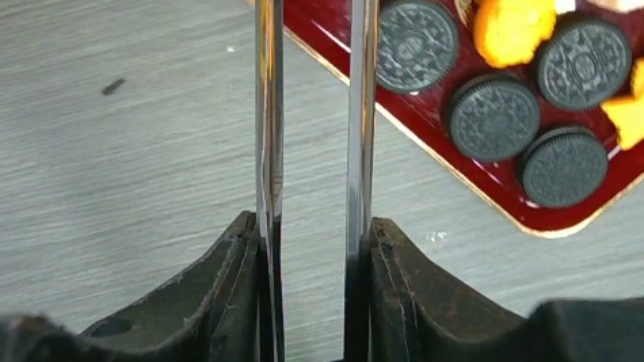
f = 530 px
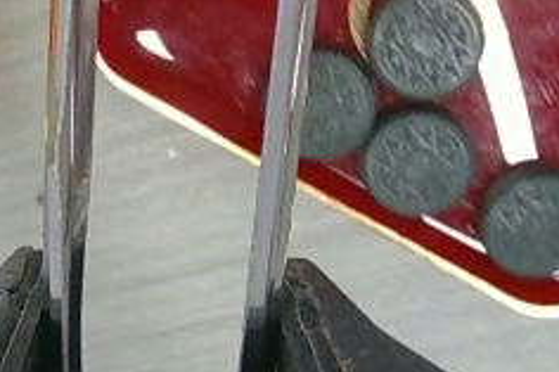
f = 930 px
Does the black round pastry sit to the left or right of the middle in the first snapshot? right
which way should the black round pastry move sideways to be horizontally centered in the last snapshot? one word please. left
